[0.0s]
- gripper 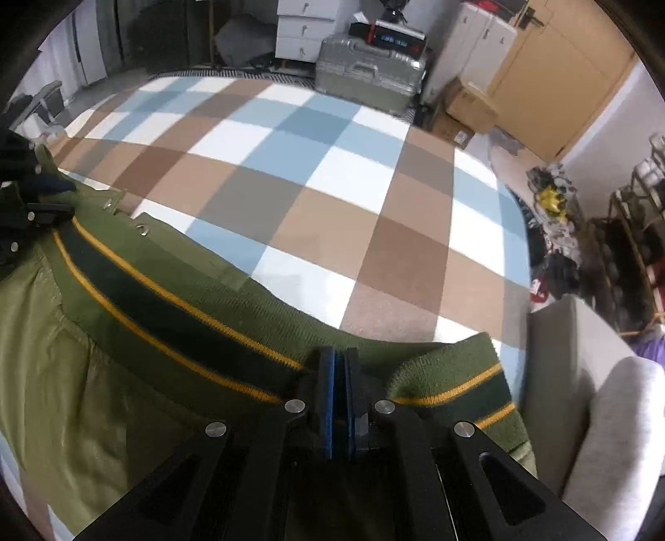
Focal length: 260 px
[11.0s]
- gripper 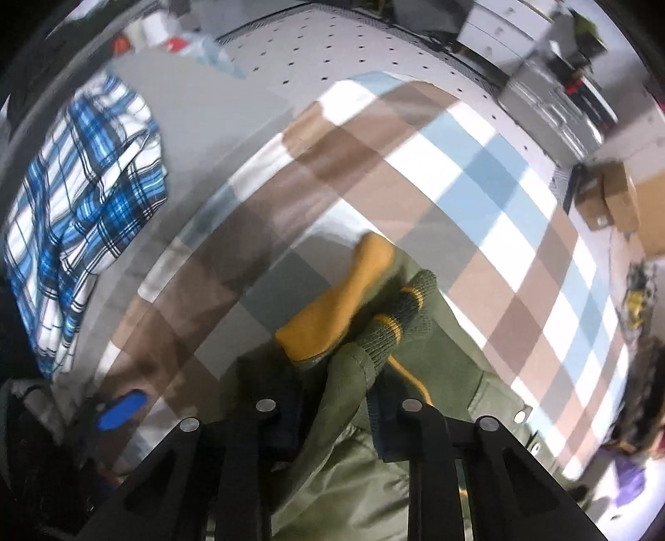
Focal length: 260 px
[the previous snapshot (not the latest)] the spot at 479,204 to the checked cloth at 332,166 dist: 6.0 inches
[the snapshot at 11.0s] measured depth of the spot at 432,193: 9.0 inches
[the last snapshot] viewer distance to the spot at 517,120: 29.5 inches
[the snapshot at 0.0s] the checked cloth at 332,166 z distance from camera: 8.2 inches
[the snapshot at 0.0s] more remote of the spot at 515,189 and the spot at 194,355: the spot at 515,189
